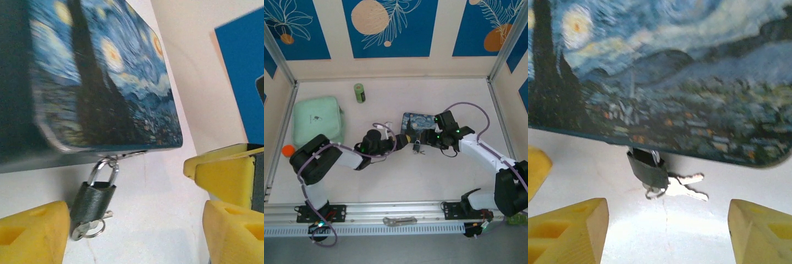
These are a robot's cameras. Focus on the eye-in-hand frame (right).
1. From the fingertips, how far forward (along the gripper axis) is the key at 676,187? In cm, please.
7.4 centimeters
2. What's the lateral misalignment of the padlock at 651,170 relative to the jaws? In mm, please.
Left 13 millimeters
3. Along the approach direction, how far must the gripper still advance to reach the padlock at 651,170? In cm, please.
5.9 centimeters
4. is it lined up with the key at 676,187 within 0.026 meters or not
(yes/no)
No
